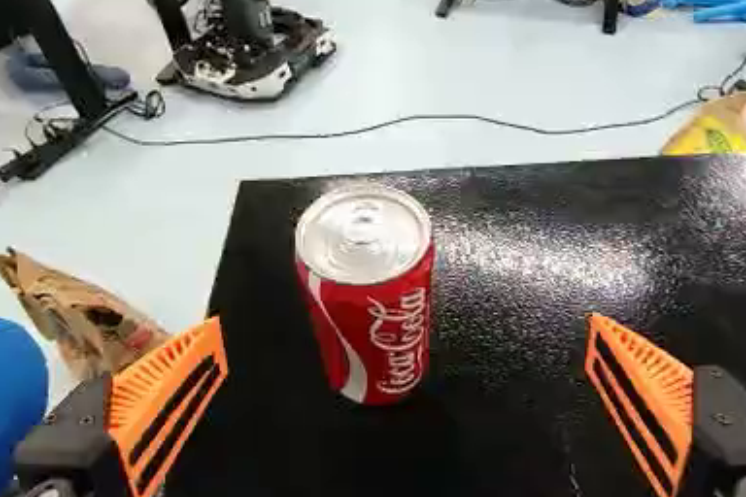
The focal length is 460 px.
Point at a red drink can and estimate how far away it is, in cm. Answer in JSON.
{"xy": [364, 237], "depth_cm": 19.0}
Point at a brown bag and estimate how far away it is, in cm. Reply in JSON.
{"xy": [100, 332], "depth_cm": 87.1}
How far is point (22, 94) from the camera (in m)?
2.081
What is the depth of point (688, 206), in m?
0.343
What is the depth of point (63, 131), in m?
1.706
